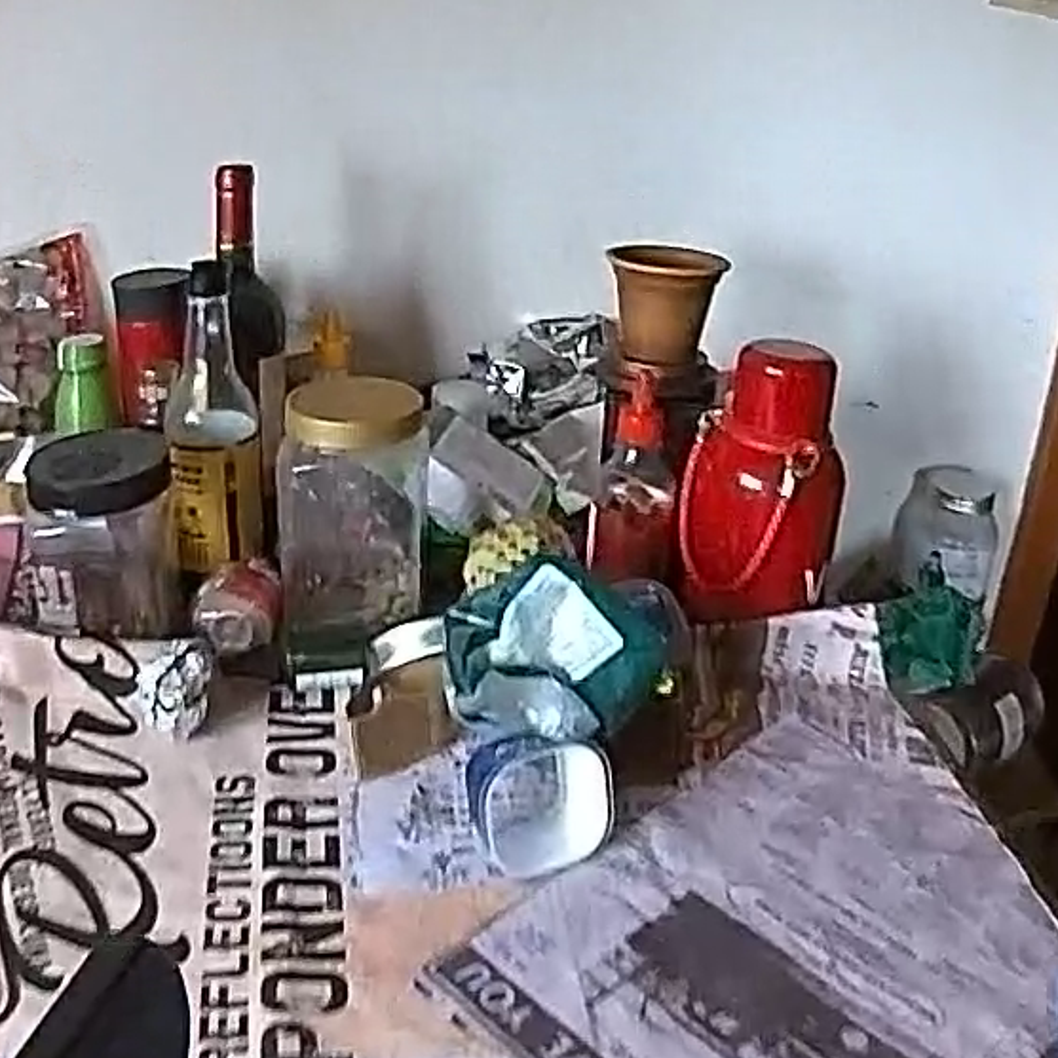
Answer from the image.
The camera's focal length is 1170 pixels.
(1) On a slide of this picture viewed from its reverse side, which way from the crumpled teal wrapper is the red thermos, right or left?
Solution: left
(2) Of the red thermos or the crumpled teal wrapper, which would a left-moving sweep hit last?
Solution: the crumpled teal wrapper
